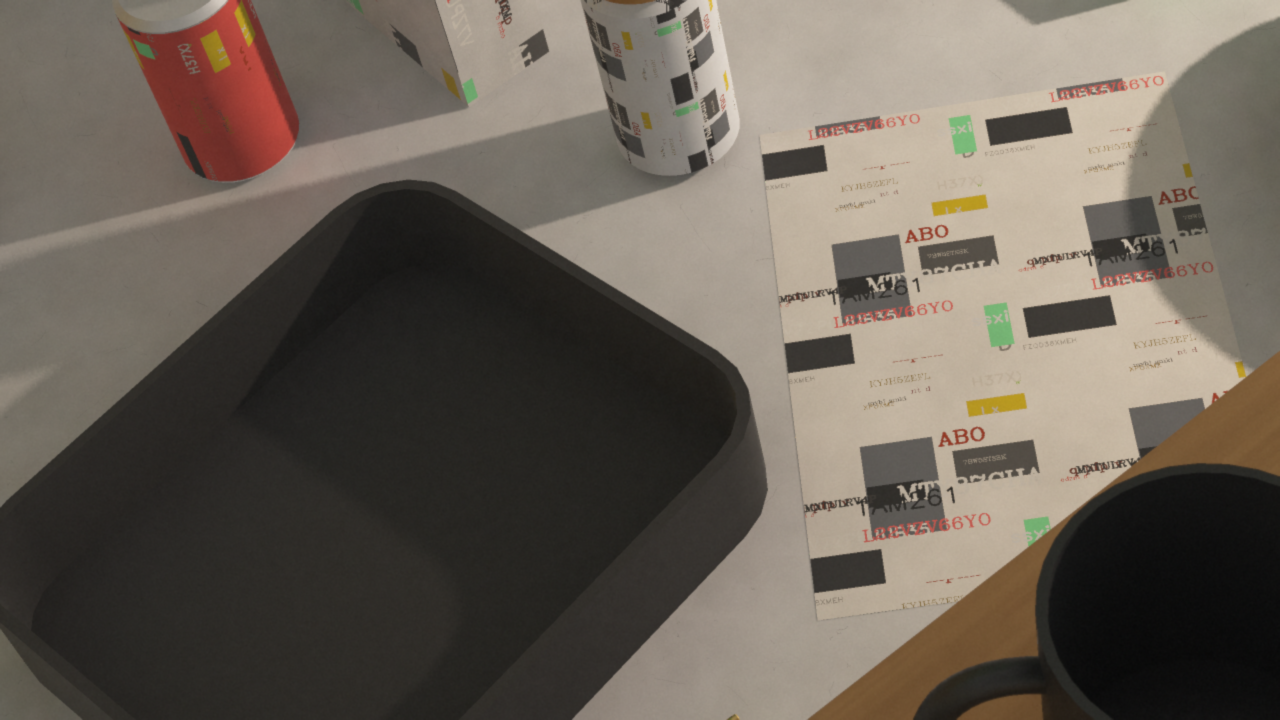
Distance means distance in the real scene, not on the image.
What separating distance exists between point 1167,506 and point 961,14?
26.72 inches

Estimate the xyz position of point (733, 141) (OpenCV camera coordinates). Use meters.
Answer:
(0.048, -0.113, 1.254)

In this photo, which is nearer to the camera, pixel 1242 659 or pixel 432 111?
pixel 1242 659

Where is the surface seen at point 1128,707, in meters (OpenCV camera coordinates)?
(0.143, 0.102, 0.710)

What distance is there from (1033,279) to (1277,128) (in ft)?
0.497

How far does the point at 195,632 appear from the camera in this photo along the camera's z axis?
1.129m

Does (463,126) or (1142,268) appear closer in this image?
(1142,268)

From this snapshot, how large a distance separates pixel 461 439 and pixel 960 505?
0.243 meters

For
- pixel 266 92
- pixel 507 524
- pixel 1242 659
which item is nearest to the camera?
pixel 1242 659

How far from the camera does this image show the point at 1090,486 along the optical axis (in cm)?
109.9

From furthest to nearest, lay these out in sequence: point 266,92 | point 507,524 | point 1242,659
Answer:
point 266,92 → point 507,524 → point 1242,659

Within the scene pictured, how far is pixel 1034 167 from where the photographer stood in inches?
47.98

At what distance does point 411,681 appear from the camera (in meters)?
1.093

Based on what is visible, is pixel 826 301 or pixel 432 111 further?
pixel 432 111

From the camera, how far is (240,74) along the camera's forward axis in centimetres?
124.9

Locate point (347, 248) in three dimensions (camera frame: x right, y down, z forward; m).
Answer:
(-0.146, -0.056, 1.211)

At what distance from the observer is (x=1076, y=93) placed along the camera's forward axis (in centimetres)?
124.4

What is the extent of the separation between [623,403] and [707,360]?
0.078 m

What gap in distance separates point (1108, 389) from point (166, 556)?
452 mm

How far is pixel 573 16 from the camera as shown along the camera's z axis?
1.341 m

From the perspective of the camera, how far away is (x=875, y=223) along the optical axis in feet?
3.983

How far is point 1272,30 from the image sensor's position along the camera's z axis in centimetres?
124.8

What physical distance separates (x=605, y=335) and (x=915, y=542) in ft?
0.605
